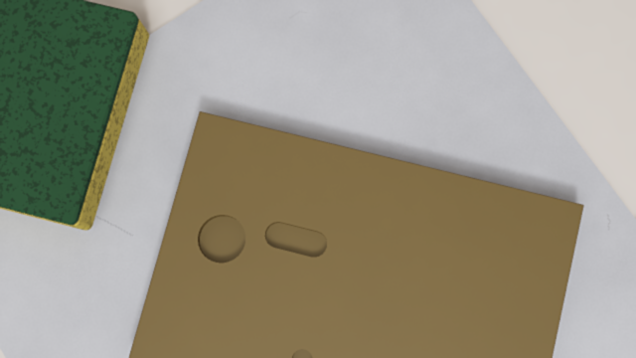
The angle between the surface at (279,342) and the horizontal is 0°.
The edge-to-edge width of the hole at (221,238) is 23 mm.
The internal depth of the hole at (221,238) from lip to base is 5 mm.
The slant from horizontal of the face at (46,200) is 0°.
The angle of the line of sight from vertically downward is 10°.
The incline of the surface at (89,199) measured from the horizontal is 89°.
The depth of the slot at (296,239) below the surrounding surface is 4 mm.
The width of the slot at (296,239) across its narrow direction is 12 mm.
